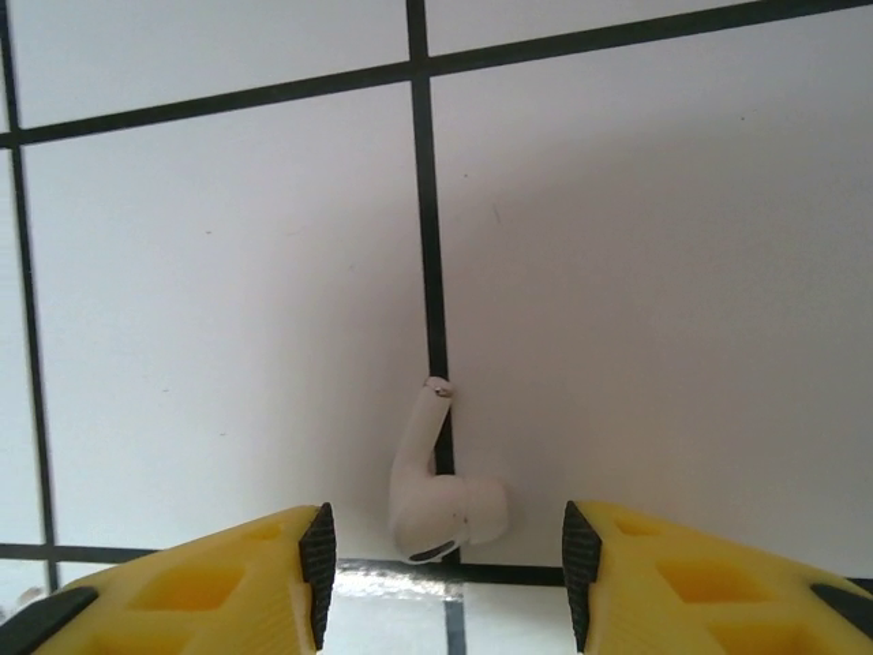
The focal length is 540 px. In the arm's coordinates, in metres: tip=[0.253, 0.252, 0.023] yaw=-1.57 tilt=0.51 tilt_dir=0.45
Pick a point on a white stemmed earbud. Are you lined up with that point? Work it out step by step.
White stemmed earbud: pixel (439, 494)
Where the gripper would land: (460, 511)
Gap right in the picture: about -0.004 m
Gap up in the picture: about 0.003 m
Picture right, in the arm's axes = (cos(yaw), sin(yaw)) = (cos(-1.57), sin(-1.57)) = (0.001, -1.000)
Picture up, in the arm's axes = (-sin(yaw), cos(yaw)) = (1.000, 0.001)
Move = gap right * picture right + gap up * picture up = -0.004 * (0.001, -1.000) + 0.003 * (1.000, 0.001) = (0.003, 0.004) m
Goal = tip + move = (0.253, 0.252) + (0.003, 0.004) = (0.256, 0.256) m
Length of the move = sqrt(0.003^2 + 0.004^2) = 0.005 m
Lined up (within 0.02 m)? 0.005 < 0.02, so yes
